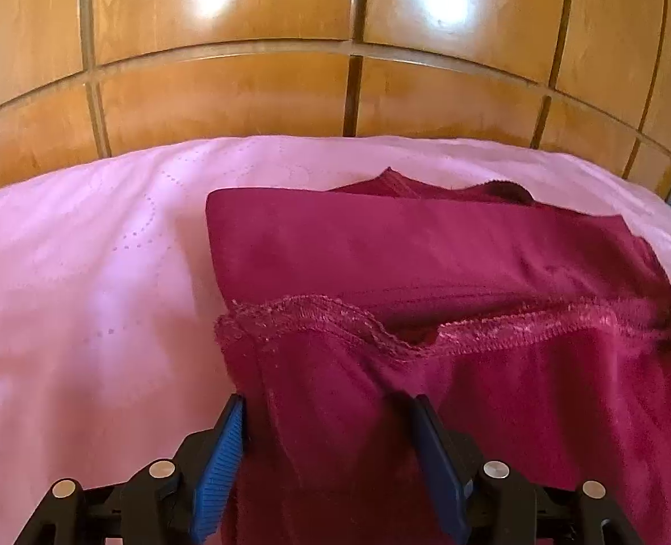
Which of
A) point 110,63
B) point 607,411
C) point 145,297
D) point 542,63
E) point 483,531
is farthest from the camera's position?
point 542,63

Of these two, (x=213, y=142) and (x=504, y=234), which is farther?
(x=213, y=142)

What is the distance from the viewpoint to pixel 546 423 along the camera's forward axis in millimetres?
122

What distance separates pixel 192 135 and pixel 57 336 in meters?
0.376

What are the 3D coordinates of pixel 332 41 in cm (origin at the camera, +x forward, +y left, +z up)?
(41.6, 0.3, 32.9)

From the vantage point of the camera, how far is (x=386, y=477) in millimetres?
103

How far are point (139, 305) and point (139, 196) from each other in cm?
15.6

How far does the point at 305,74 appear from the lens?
1.443 feet

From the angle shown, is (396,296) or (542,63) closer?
(396,296)

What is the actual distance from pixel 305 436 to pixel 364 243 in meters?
0.117

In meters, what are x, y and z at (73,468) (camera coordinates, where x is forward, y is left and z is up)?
(0.103, 0.116, -0.082)

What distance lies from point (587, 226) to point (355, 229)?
0.214 meters

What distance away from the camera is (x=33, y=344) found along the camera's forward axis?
0.494 ft

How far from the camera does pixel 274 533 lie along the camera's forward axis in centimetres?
9.0

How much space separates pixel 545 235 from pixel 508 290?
9.1cm

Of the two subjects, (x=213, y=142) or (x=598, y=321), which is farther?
(x=213, y=142)

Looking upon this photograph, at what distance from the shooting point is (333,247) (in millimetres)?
190

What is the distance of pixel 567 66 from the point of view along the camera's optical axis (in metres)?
0.475

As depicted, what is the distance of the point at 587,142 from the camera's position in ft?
1.947

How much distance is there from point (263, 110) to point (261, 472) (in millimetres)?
472

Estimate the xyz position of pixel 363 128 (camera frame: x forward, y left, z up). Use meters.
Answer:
(0.511, -0.044, 0.226)

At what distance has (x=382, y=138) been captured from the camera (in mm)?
464

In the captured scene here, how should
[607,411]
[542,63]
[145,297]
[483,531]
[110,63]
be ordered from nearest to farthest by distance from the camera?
[483,531], [607,411], [145,297], [110,63], [542,63]
